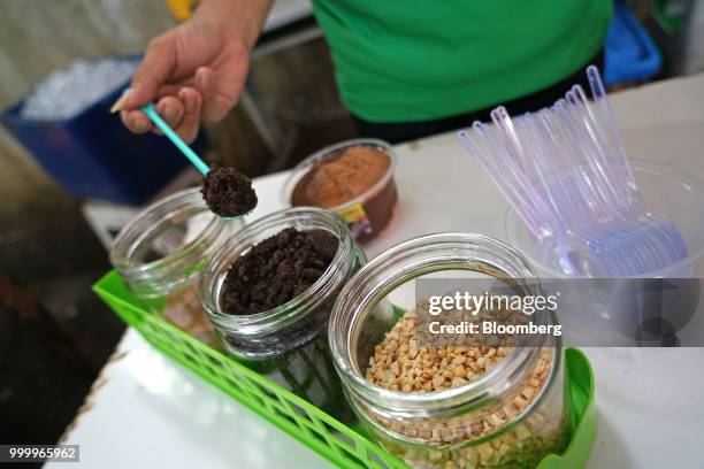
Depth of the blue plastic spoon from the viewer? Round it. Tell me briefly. The blue plastic spoon sits about 40 centimeters away.
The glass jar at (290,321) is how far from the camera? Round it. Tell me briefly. It's 32 centimeters away.
